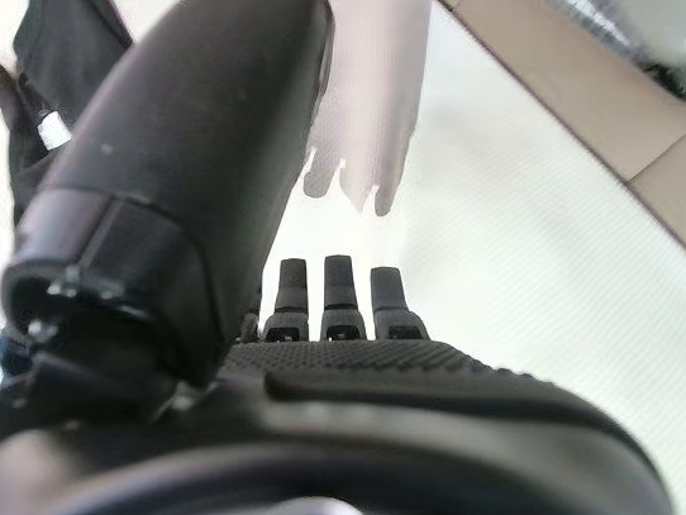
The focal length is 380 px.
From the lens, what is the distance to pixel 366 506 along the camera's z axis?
2.00 inches

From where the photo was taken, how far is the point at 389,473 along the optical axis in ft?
0.169

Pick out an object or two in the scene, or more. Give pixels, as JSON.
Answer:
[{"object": "black garment", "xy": [66, 36]}]

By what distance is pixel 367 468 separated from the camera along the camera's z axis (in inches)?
2.02

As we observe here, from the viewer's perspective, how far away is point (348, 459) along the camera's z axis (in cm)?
5.1

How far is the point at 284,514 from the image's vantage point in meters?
0.048

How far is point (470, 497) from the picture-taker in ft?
0.171

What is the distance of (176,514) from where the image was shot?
4.5cm

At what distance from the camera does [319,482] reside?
0.050m
